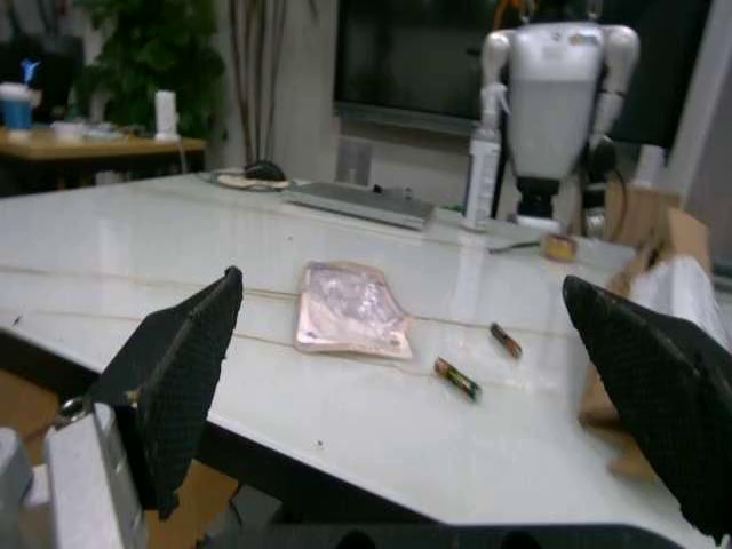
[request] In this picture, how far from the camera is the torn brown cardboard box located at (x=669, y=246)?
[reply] 0.334 meters
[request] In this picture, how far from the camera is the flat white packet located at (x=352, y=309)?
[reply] 0.396 meters
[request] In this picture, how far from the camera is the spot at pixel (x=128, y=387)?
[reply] 0.071 meters
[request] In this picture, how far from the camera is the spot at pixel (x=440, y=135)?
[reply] 2.430 meters
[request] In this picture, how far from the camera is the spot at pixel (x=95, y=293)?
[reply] 0.376 meters
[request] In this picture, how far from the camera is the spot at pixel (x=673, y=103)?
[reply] 1.877 meters
